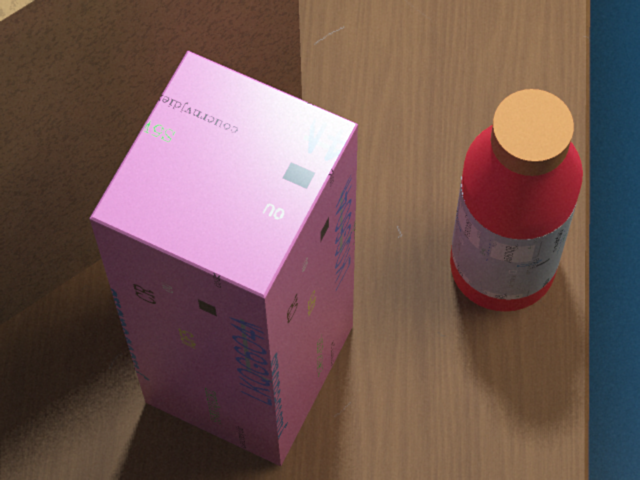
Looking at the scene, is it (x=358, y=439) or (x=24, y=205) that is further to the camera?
(x=358, y=439)

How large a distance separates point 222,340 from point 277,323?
3.1 cm

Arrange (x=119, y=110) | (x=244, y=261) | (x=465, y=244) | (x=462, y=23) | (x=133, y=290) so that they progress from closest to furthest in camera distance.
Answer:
(x=244, y=261) → (x=133, y=290) → (x=119, y=110) → (x=465, y=244) → (x=462, y=23)

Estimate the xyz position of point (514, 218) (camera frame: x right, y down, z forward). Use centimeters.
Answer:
(7.5, -0.8, 72.0)

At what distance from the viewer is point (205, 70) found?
24.93 inches

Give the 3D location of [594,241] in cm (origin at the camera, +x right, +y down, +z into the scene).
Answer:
(23.6, 0.1, 159.4)

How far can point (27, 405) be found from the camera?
0.79 meters

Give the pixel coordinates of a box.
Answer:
(233, 253)

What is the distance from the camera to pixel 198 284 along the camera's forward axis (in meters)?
0.62

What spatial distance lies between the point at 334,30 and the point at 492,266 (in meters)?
0.16

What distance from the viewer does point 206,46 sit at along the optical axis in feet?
2.37

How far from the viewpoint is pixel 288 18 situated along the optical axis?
0.75 metres

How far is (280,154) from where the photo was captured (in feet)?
2.04

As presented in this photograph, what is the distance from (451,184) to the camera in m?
0.83

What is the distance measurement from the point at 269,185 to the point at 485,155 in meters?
0.13

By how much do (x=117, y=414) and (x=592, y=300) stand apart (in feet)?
2.77

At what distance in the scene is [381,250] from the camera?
0.82 m

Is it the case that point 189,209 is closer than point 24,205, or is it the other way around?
point 189,209
